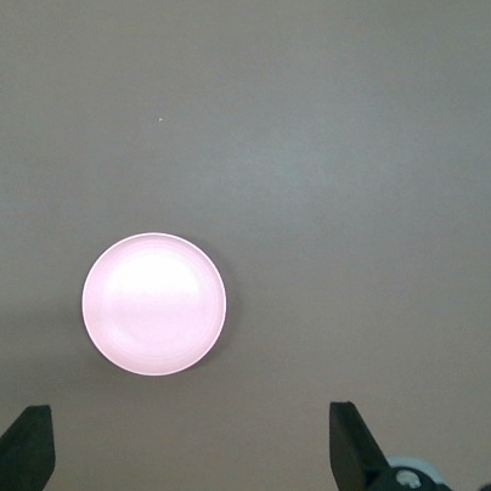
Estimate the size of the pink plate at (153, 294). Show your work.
Real size ≈ 19.6 cm
Edges: (83, 304), (225, 304)
Size in the image = 225 − 83 = 142 px
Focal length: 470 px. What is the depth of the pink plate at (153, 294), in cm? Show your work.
Depth = focal length × real size ÷ size in the image = 470 × 19.6 ÷ 142 = 64.9 cm
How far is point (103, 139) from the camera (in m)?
0.66
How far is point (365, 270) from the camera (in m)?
0.67
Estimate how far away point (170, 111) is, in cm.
66.1
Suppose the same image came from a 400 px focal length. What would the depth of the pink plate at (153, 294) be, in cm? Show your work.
Depth = focal length × real size ÷ size in the image = 400 × 19.6 ÷ 142 = 55.2 cm
